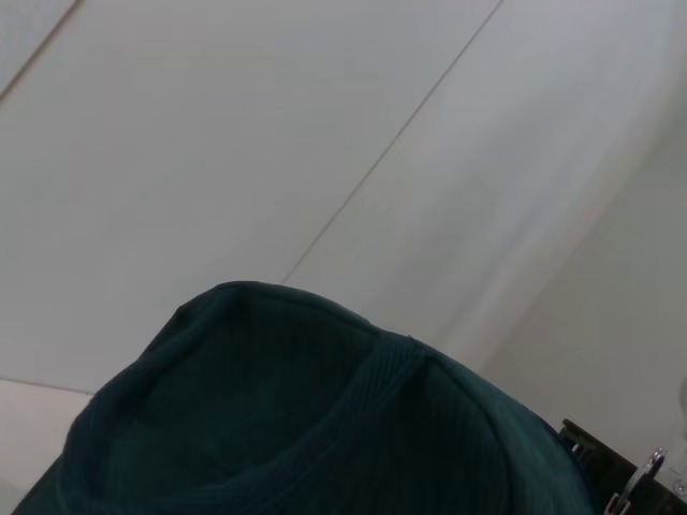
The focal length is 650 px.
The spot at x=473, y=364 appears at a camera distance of 61.7 in.
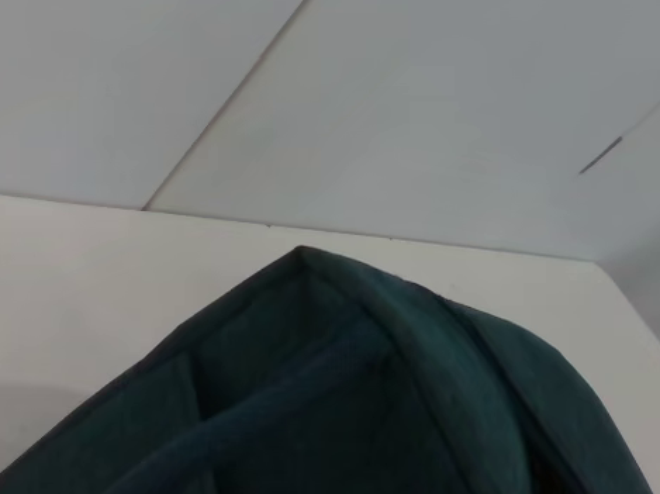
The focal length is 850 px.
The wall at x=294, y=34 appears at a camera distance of 16.6 in.
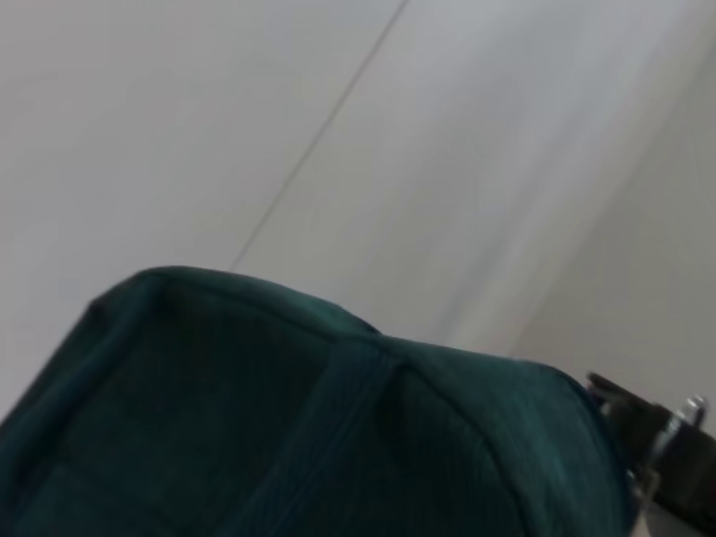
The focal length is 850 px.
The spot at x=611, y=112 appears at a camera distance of 53.2 in.
